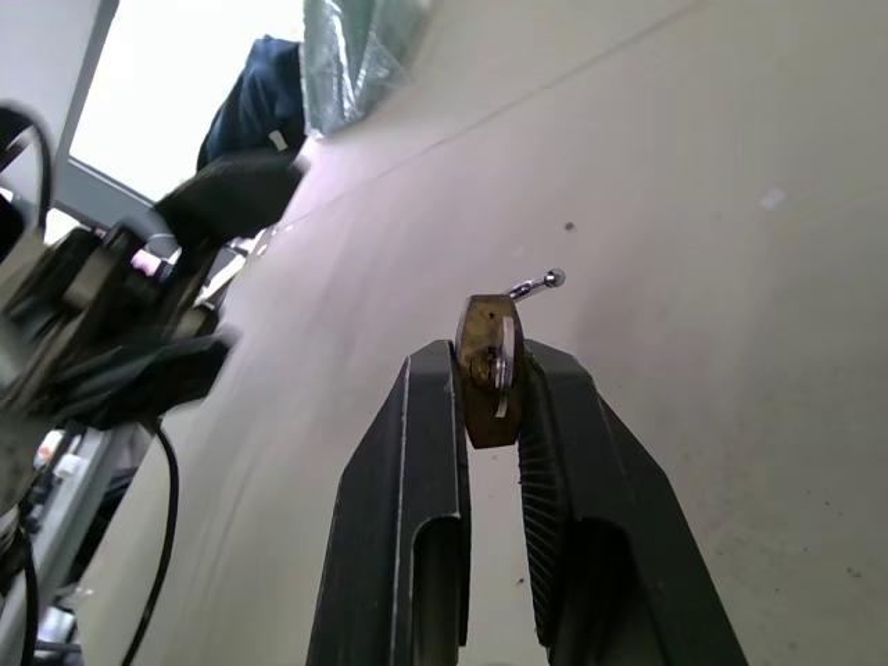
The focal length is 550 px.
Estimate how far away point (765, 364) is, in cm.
12.1
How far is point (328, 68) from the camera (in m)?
0.465
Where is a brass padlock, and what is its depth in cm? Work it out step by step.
Pixel: (487, 347)
Edges: (489, 294), (489, 447)
Size in pixels = 447 - 294 = 153 px
Physical size ~ 2.7 cm
Distance from the camera = focal length * physical size / size in pixels = 550 * 2.7 / 153 = 9.7 cm
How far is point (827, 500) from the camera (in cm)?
10.1
